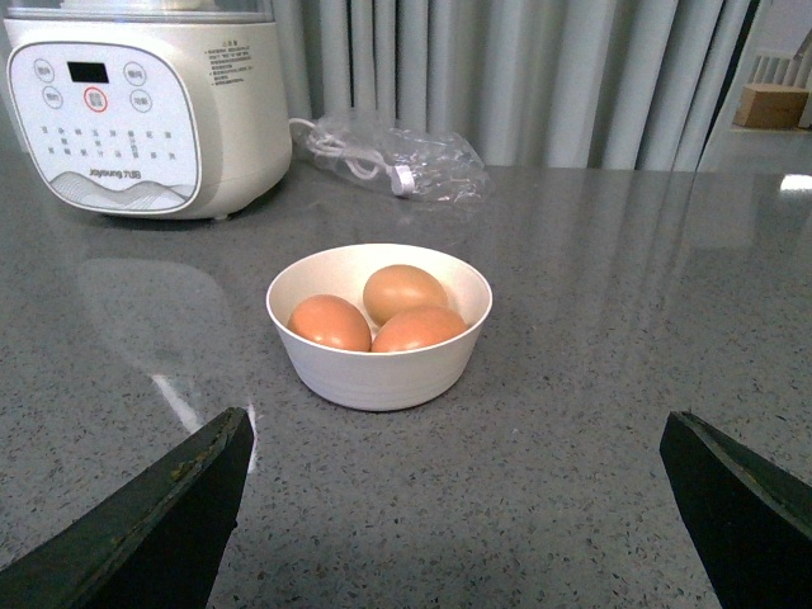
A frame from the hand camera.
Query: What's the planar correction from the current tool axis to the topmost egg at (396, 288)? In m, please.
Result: Move 0.015 meters to the left and 0.064 meters down.
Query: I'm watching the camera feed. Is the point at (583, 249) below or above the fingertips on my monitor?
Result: In the image, the point at (583, 249) is above the fingertips.
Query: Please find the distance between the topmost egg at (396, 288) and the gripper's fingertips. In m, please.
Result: The topmost egg at (396, 288) is 0.192 meters away.
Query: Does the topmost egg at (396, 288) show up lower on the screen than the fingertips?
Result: No.
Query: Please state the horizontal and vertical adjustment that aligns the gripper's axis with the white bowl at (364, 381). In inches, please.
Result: To center the white bowl at (364, 381) on the tool axis, the gripper moves 1.1 inches to the left and 2.9 inches down.
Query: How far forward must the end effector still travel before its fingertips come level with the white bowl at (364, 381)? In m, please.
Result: Approx. 0.109 meters.
